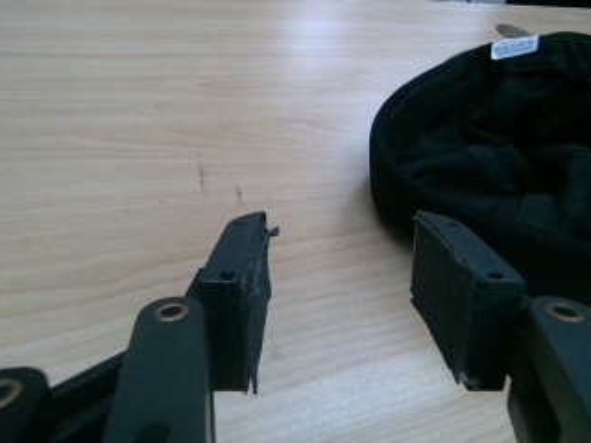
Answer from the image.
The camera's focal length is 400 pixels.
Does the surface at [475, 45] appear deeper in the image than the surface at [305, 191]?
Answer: Yes
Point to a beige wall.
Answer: Not visible
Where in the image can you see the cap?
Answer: [545, 167]
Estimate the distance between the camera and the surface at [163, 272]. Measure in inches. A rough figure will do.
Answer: 8
